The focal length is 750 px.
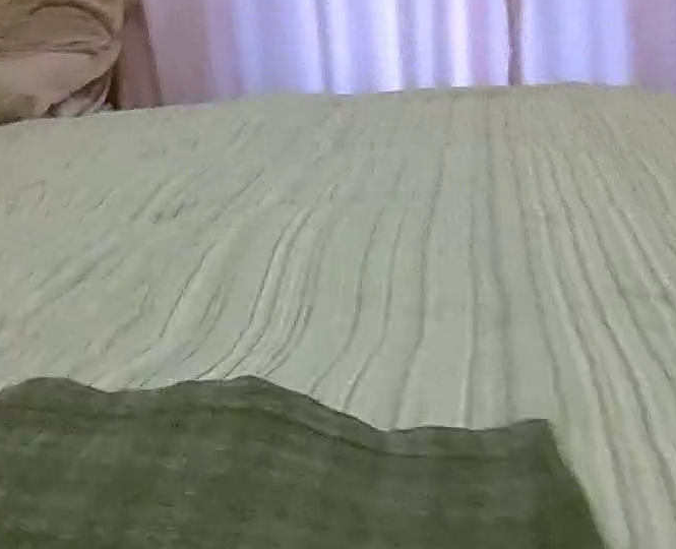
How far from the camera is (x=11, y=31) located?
6.094ft

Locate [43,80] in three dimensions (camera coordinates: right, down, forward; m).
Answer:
(-0.699, -0.502, 1.715)

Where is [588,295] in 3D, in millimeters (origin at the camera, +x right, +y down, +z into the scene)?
(167, 9, 488)

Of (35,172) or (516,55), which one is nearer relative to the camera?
(35,172)

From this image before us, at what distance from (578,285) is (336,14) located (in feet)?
5.141

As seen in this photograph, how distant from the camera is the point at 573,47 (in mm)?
1798

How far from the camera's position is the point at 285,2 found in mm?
1914

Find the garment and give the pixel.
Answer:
[192,526]

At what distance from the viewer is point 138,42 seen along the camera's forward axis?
1.981 metres

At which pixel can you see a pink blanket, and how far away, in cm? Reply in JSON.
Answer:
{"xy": [40, 48], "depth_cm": 181.1}

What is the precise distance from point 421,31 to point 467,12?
127 millimetres

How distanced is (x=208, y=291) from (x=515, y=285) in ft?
0.726

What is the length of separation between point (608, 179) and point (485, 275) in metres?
0.294

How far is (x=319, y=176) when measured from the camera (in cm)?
84.4

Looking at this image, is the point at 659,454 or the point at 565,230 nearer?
the point at 659,454

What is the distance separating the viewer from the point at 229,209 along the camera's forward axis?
0.754m

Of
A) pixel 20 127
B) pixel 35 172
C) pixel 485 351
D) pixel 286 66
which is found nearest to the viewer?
pixel 485 351

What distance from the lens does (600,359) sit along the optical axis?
40.6 centimetres

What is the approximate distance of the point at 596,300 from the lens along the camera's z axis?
482 mm
